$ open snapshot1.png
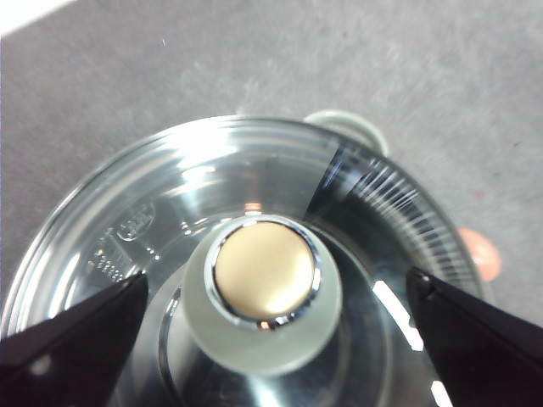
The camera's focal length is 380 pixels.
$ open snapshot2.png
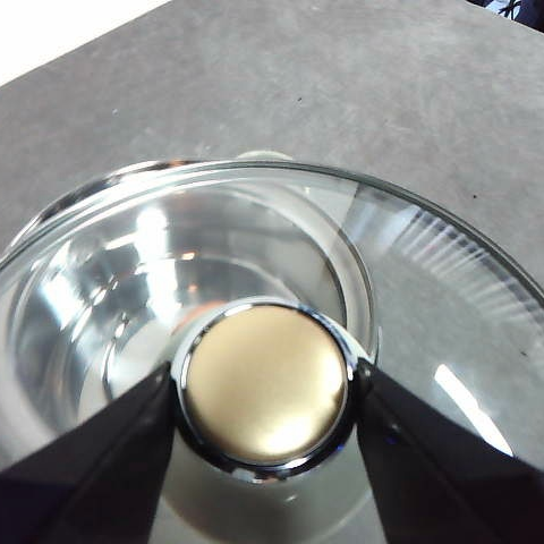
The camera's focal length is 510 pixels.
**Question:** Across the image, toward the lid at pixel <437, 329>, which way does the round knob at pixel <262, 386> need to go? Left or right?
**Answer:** Right.

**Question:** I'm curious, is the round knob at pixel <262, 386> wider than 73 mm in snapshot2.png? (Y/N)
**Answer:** N.

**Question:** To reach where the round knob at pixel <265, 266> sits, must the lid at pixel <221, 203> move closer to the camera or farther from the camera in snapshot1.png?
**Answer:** Closer.

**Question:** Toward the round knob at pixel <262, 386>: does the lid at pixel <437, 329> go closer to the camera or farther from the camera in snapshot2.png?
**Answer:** Closer.

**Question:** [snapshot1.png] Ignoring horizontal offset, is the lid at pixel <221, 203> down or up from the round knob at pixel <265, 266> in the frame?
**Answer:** Up.

